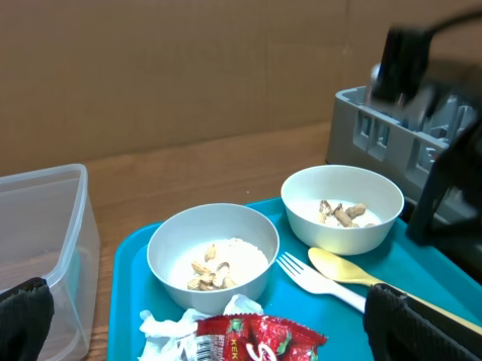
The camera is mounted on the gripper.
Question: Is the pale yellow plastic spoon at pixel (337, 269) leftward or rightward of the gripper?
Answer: right

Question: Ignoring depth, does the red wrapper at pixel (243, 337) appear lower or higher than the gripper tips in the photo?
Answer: lower

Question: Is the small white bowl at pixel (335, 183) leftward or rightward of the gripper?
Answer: right

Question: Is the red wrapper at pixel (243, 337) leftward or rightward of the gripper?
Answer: right

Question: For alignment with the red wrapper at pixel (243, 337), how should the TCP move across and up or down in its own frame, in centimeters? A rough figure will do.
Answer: right 2 cm, then down 10 cm

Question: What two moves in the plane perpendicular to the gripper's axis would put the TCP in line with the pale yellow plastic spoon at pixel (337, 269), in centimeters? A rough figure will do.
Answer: right 12 cm, then down 14 cm

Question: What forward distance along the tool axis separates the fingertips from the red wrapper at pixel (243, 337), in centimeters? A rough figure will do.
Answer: 6 cm

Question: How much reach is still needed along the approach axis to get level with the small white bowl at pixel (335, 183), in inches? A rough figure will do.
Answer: 11 in

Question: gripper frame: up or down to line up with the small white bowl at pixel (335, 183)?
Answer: down

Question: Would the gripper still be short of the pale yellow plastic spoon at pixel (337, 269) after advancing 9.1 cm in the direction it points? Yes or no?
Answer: yes

